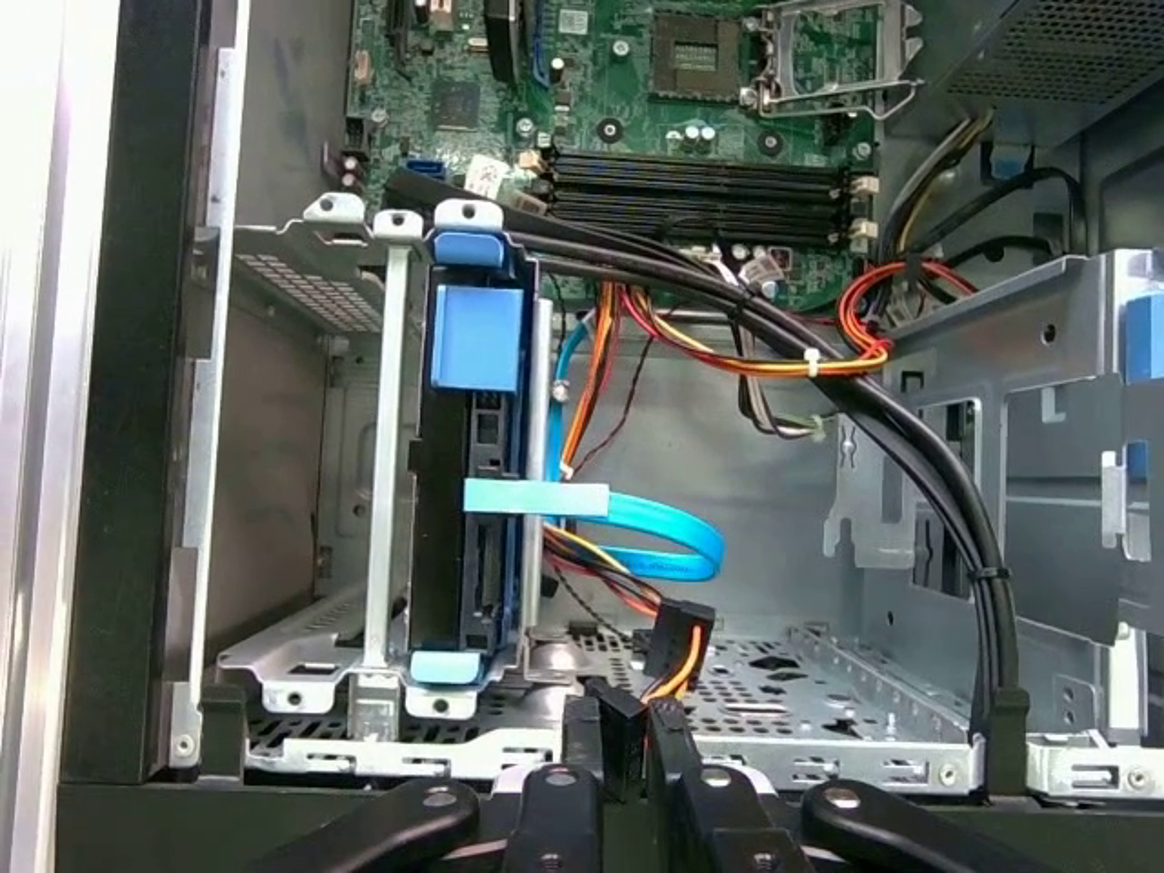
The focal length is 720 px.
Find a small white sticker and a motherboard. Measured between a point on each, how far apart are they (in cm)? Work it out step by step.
Small white sticker: pixel (571, 26), depth ≈ 33.2 cm
Motherboard: pixel (632, 117), depth ≈ 33.1 cm
Gap across the image ≈ 5.1 cm
Depth gap = 33.2 - 33.1 = 0.1 cm
Total distance = √(gap across the image² + depth gap²) = √(5.1² + 0.1²) = 5.1 cm
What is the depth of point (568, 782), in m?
0.110
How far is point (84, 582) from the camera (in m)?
0.159
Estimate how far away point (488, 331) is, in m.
0.183
